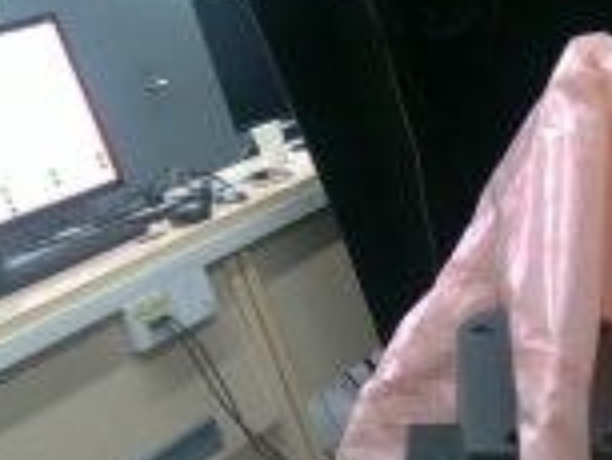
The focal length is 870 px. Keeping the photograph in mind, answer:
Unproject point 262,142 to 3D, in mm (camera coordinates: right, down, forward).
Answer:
(-101, -215, 2250)

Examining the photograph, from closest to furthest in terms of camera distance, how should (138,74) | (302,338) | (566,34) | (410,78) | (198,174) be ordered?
(566,34)
(410,78)
(302,338)
(198,174)
(138,74)

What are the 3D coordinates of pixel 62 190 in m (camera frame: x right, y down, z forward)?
(-0.471, -0.073, 1.825)

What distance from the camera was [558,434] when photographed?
7.7 centimetres

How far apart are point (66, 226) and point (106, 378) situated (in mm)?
561

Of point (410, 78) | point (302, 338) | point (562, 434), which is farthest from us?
point (302, 338)

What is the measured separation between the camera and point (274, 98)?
2219 millimetres

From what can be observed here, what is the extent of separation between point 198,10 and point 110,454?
1216 mm

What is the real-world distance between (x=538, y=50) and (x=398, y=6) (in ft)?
0.792

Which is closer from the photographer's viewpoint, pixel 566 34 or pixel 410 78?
pixel 566 34

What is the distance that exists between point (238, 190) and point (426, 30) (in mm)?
575

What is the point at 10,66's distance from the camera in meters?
1.759

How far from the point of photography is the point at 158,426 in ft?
5.052

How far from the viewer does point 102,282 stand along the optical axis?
1490mm

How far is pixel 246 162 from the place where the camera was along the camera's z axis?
2225mm

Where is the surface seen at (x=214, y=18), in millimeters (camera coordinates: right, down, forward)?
(-213, -513, 2254)

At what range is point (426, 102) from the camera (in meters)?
1.499

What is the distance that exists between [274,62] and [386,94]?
0.188 meters

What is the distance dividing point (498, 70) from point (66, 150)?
34.43 inches

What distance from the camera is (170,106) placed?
18.144 feet

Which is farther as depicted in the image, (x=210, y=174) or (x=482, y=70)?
(x=210, y=174)

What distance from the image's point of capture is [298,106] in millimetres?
1441

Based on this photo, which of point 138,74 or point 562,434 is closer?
point 562,434
